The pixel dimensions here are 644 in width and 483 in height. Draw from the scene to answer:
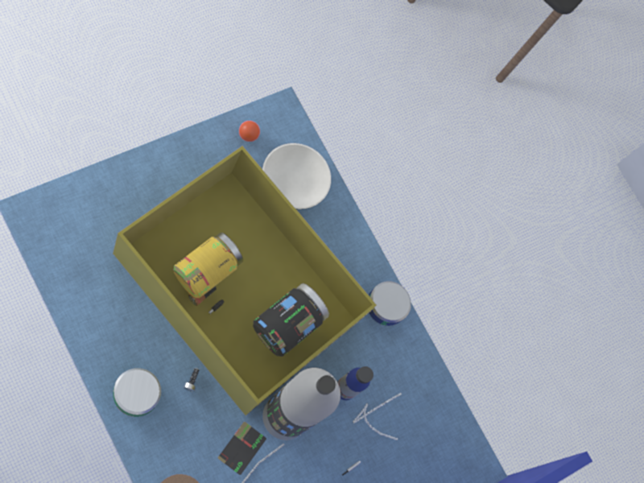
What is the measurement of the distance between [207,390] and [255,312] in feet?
0.59

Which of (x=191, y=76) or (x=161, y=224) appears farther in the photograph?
(x=191, y=76)

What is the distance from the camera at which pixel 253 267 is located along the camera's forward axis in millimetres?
2155

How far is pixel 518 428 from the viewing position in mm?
3125

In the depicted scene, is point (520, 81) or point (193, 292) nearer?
point (193, 292)

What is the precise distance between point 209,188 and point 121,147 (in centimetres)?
98.6

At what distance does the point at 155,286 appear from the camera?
2002mm

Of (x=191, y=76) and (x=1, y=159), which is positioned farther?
(x=191, y=76)

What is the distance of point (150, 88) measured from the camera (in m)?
3.18

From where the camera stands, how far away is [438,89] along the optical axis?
3424 mm

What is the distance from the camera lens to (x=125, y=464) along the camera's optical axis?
6.487 feet

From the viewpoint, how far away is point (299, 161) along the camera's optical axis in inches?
88.57

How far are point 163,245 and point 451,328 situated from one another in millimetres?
1276

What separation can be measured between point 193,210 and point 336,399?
1.741 feet

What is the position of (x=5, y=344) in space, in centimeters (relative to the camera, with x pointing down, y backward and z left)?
(26.6, -284.1, 82.2)

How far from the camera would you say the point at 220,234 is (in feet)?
6.67

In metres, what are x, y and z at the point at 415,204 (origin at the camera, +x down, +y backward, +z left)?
(-0.112, -3.274, -0.280)
